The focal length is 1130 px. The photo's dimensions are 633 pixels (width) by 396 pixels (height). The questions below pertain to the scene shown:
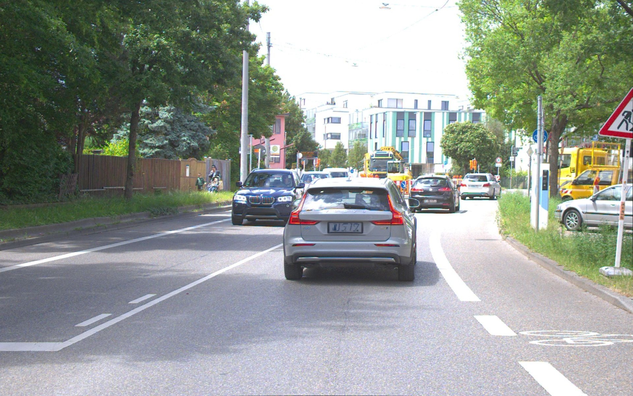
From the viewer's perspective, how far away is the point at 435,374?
28.7 ft

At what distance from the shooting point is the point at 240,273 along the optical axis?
56.4ft

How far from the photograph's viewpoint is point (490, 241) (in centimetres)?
2585

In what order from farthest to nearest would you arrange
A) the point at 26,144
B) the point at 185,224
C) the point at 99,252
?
the point at 26,144 → the point at 185,224 → the point at 99,252

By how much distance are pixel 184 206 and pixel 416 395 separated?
3014 centimetres

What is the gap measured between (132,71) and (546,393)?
97.0 ft

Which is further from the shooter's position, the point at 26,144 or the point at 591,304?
the point at 26,144

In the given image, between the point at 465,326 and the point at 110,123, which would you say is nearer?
the point at 465,326

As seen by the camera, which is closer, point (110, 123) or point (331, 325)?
point (331, 325)

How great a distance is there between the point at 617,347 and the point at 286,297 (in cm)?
519

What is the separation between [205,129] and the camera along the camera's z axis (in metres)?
61.0

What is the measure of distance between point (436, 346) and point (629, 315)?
337 centimetres

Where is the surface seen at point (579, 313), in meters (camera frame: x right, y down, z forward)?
(2.97, 1.33, 12.64)

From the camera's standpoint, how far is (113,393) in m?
8.01

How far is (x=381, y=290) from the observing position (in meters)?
15.0

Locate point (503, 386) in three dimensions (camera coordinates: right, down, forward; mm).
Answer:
(1388, 1402, 8298)

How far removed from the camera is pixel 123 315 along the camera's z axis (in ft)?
39.9

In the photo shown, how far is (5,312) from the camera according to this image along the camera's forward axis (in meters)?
12.5

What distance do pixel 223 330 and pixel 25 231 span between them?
13.3 metres

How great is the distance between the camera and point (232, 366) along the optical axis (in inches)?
360

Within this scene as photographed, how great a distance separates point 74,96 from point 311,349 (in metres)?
29.8

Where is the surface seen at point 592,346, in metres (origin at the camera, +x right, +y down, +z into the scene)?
(2.51, 1.37, 10.19)

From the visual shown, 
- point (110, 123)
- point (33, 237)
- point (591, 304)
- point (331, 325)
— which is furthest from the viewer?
point (110, 123)
